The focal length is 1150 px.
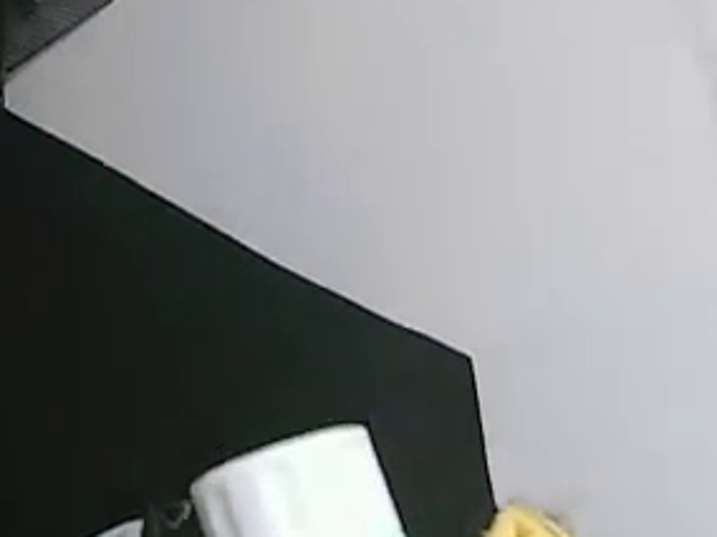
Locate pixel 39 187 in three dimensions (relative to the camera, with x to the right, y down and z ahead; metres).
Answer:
(-0.148, -0.037, 0.519)

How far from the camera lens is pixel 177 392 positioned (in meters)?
0.545

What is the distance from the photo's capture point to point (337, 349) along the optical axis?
0.668 metres

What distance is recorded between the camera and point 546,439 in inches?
27.28

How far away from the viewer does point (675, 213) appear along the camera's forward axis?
0.694m

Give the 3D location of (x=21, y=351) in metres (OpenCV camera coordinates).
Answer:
(-0.142, 0.035, 0.475)

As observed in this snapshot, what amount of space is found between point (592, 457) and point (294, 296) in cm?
19.4

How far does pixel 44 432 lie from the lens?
46.8 centimetres

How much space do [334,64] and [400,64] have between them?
5.7 centimetres

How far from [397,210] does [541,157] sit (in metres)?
0.104

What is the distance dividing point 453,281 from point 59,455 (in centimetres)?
34.3

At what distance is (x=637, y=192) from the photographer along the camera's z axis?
27.90 inches

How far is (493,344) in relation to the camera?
725mm

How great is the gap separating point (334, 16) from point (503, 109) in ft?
0.567

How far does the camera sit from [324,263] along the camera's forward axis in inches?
31.81

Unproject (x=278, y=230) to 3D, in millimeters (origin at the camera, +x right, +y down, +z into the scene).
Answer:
(-58, -28, 842)

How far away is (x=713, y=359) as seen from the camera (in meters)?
0.661
